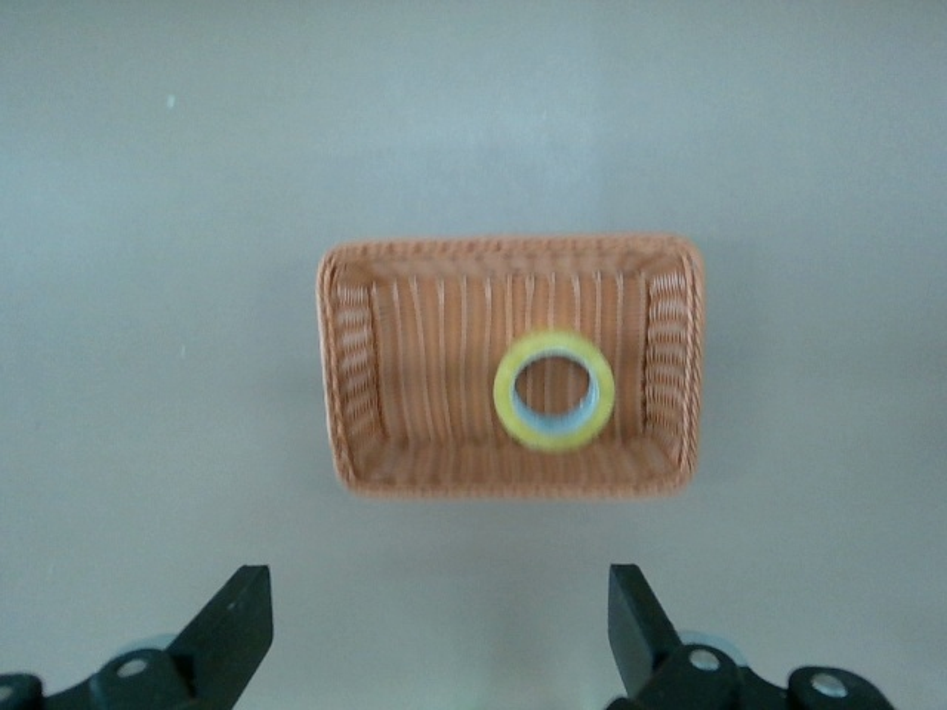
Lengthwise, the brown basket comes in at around 13 inches.
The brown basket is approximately 9 inches in width.
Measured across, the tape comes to 4 inches.
